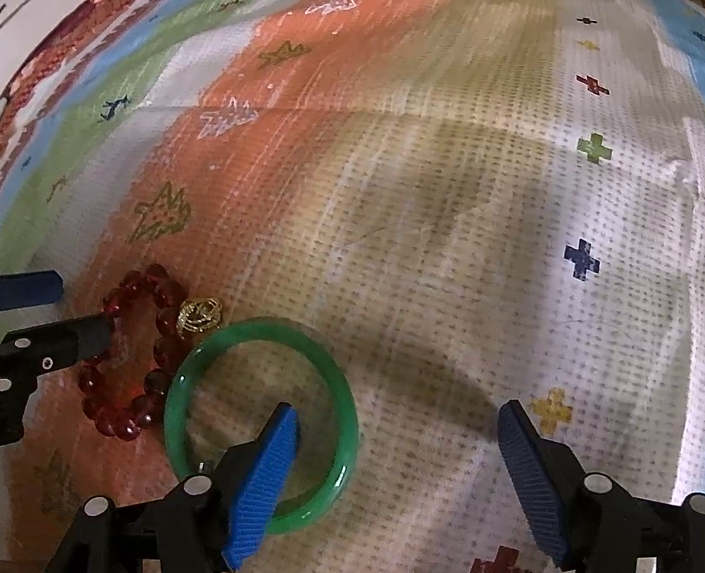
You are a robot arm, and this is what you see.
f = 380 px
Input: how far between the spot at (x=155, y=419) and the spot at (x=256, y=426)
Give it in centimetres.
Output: 4.4 cm
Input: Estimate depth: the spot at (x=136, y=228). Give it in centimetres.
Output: 17.3 cm
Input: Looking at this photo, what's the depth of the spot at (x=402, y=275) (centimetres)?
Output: 13.4 cm
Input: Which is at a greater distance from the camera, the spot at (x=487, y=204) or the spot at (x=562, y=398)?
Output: the spot at (x=487, y=204)
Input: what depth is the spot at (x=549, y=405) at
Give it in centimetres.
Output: 10.6 cm
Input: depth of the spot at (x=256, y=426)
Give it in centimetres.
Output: 12.1 cm
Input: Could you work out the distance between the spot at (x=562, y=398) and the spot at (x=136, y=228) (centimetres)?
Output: 20.5 cm
